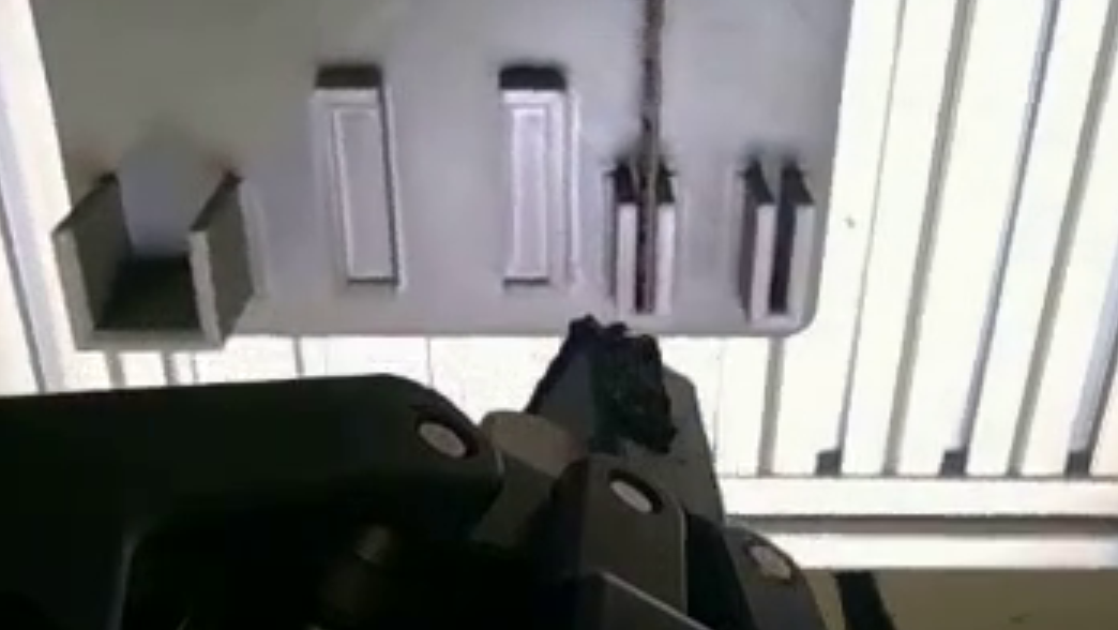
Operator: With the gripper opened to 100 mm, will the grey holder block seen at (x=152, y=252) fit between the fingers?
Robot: yes
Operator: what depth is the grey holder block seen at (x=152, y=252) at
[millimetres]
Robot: 350
